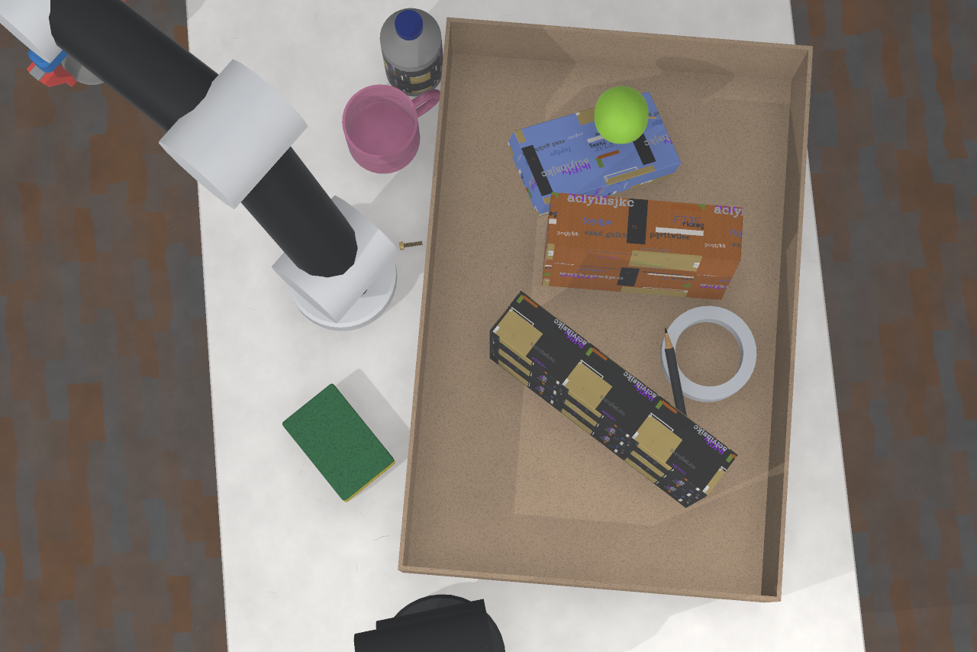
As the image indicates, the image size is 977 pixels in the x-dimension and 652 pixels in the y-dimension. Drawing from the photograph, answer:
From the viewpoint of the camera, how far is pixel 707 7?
2189 mm

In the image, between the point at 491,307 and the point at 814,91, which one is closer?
the point at 491,307

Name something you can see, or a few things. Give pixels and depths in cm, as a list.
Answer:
- bottle (412,51): 204.2 cm

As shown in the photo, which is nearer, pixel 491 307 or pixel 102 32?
pixel 102 32

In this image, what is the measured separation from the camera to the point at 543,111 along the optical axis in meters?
2.167

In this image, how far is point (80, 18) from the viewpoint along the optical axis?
1.760 meters

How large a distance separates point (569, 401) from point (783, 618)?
35.4 centimetres

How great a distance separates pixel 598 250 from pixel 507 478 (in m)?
0.292

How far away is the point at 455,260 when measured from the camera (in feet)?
7.022

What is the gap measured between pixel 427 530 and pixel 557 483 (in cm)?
15.4

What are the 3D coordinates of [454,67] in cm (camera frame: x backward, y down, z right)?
(-217.5, -29.7, -3.9)

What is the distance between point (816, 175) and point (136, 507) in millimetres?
1120

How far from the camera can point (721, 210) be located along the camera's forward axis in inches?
78.22

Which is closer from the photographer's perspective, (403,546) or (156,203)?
(403,546)

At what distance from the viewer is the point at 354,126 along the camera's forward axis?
2.163 metres

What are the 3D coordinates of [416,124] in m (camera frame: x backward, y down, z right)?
(-2.090, -0.223, -0.080)

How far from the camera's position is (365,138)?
7.090 feet

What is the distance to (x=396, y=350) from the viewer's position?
212.8cm
